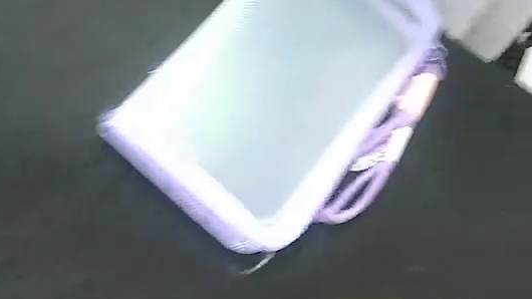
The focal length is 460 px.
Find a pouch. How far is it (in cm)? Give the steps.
Pixel: (283, 98)
Edge pixels: (213, 12), (383, 186)
Apparent size = √((383 − 213)² + (186 − 12)²) = 243 px
True size ≈ 15.0 cm
Distance = focal length × true size ÷ apparent size = 460 × 15.0 ÷ 243 = 28.4 cm
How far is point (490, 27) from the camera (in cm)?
31.6
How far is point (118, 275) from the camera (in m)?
0.249
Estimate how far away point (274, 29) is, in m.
0.282
